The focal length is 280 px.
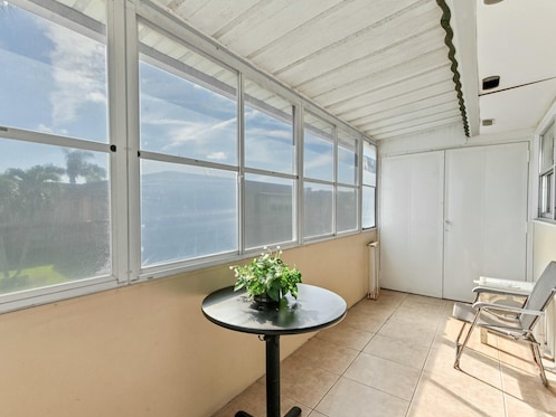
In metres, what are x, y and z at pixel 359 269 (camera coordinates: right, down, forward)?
(1.15, 0.90, 4.21)

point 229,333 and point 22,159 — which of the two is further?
point 229,333

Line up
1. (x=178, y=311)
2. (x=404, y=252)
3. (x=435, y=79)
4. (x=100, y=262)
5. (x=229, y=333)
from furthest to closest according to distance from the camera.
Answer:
(x=404, y=252) > (x=435, y=79) > (x=229, y=333) > (x=178, y=311) > (x=100, y=262)

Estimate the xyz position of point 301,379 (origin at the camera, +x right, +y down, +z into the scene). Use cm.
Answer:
(17, 139, 228)

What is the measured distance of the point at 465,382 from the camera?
7.76 feet

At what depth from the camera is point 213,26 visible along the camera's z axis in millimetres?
1707

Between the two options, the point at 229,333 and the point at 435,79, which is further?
the point at 435,79

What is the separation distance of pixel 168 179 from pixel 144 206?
0.73ft

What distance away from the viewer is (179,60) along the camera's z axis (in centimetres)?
172

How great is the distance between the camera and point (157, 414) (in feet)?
4.85

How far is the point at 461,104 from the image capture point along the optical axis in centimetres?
301

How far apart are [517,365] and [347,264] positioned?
1.75m

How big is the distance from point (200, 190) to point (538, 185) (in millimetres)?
4035

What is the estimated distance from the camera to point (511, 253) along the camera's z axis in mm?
3990

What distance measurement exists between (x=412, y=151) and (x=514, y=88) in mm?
2099

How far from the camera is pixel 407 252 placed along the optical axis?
15.2 ft

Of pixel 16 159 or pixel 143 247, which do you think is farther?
pixel 143 247

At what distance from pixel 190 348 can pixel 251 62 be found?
6.80 feet

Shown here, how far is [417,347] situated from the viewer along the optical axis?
2.92 m

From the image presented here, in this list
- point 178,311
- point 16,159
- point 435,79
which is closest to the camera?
point 16,159

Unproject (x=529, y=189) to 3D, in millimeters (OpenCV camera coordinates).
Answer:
(3083, -232, 3853)

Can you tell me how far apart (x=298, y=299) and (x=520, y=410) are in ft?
5.80

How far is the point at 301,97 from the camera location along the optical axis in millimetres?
2837
